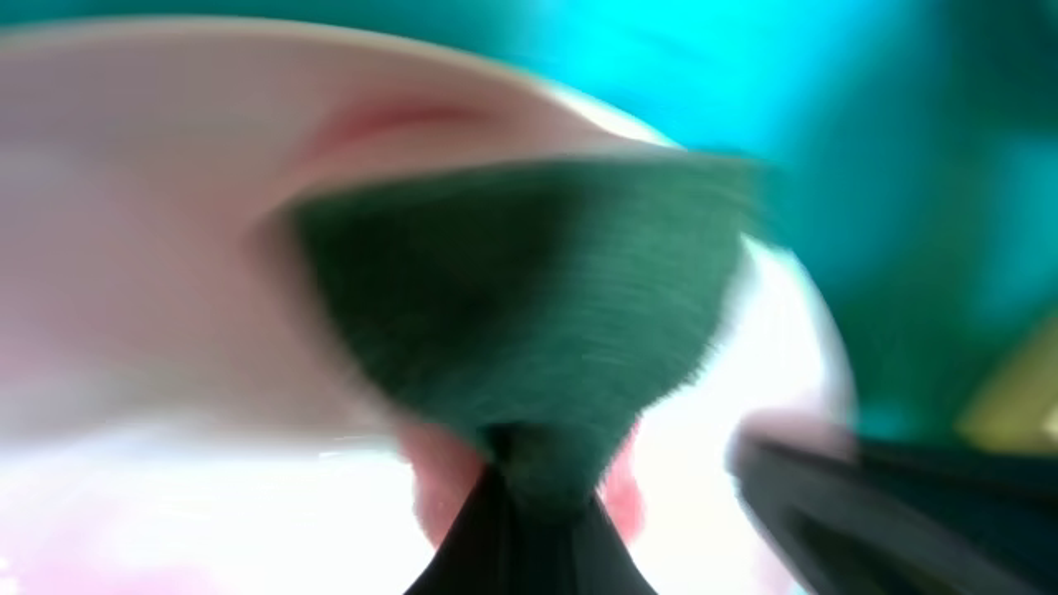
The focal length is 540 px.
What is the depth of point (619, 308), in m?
0.088
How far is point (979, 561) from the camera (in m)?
0.082
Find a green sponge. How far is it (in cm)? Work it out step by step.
Pixel: (523, 280)
Edges: (516, 162), (560, 515)
Size in pixels = √((560 - 516)² + (515 - 162)²) = 356 px
Real size ≈ 5.1 cm
Depth = focal length · real size / size in pixels = 540 · 5.1 / 356 = 7.7 cm
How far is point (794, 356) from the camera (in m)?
0.113
